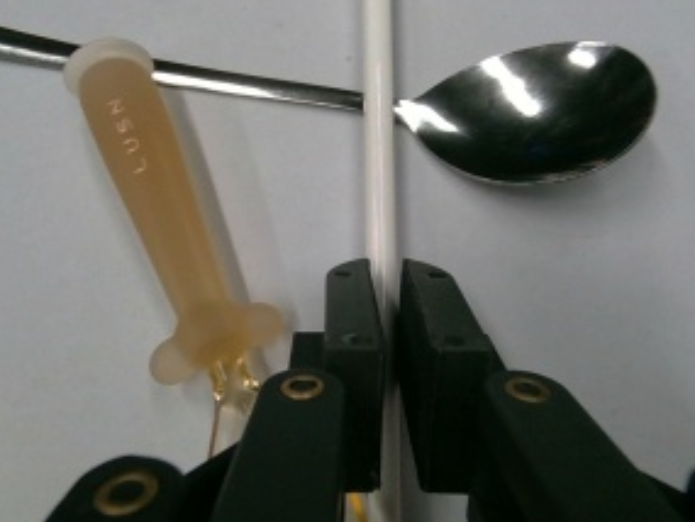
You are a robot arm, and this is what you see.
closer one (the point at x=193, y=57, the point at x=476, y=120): point at x=476, y=120
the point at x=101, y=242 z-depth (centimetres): 12.2
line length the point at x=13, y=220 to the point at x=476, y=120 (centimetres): 11.1
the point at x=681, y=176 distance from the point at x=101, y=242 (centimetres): 13.5
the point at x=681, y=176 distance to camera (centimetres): 12.4
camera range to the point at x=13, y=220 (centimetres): 12.4
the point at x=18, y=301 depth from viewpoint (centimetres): 11.7
